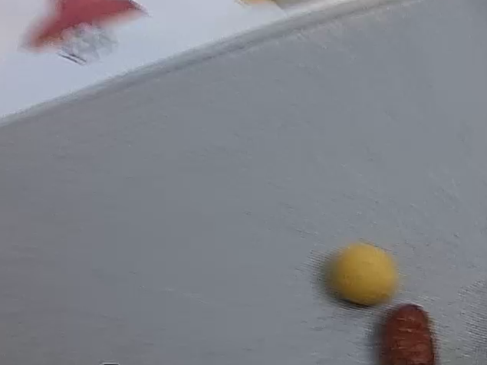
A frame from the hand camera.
Seen from the camera, the yellow-green fruit lies at a depth of 23.6 cm.
The real width of the yellow-green fruit is roughly 2.8 cm.
